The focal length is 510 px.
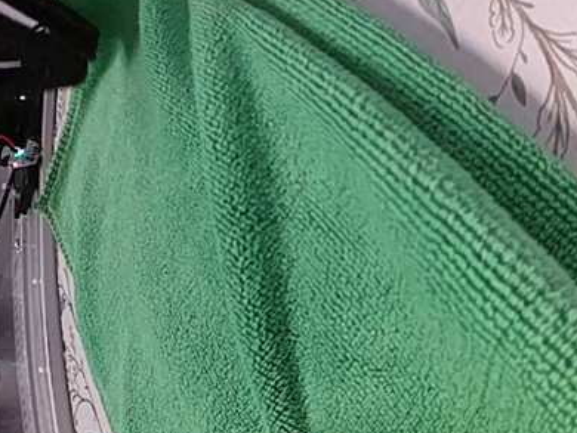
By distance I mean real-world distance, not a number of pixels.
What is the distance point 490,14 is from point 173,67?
9.5 centimetres

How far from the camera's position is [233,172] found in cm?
11.1

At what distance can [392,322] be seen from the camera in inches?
3.12

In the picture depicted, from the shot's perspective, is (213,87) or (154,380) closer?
(213,87)

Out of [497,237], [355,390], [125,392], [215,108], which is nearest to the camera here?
[497,237]

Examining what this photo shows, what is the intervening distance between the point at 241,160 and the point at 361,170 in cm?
3.5

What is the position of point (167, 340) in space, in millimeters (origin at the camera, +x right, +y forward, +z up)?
(-34, 135, -35)

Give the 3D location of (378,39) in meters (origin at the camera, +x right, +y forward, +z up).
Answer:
(0.018, 0.095, 0.035)

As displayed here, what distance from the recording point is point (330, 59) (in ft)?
0.310

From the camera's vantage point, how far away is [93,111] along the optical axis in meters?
0.206

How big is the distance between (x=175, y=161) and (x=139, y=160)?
2.7cm

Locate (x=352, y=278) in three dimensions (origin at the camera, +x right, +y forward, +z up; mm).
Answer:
(11, 87, -11)

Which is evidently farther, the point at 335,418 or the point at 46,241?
the point at 46,241

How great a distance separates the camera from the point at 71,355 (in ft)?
0.875

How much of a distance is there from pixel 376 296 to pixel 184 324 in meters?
0.065

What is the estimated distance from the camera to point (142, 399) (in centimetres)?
14.7

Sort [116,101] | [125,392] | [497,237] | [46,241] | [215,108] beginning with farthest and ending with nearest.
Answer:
[46,241]
[116,101]
[125,392]
[215,108]
[497,237]

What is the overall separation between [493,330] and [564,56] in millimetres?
47

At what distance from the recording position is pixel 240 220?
0.108 m

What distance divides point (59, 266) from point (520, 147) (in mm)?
296

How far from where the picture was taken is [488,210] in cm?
6.4

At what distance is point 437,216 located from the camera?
6.9 centimetres
